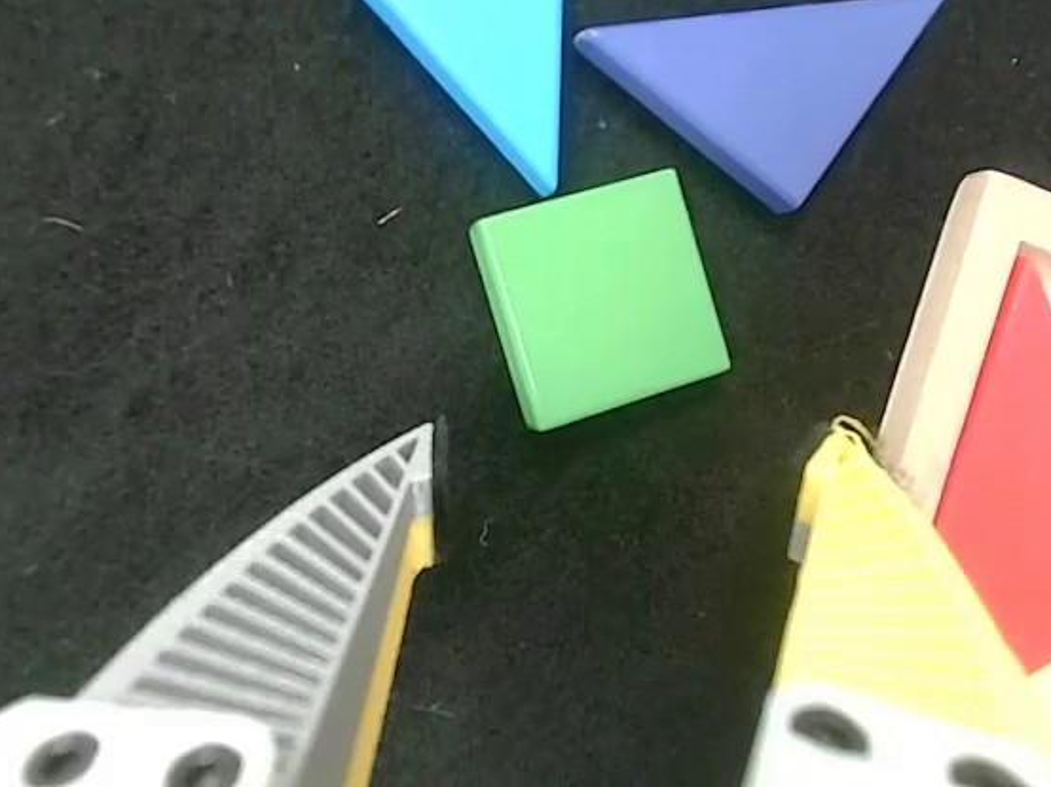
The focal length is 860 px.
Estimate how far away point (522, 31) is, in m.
0.137
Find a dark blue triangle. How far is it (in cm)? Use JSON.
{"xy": [763, 82], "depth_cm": 14.4}
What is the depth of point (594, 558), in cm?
14.8
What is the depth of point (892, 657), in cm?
8.7
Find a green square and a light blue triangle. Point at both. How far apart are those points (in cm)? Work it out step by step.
Green square: at (598, 296), depth ≈ 13.9 cm
Light blue triangle: at (479, 52), depth ≈ 13.6 cm
Gap across the image ≈ 4.3 cm
Depth gap = 13.9 − 13.6 = 0.3 cm
Straight-line distance = √(gap across the image² + depth gap²) = √(4.3² + 0.3²) = 4.3 cm
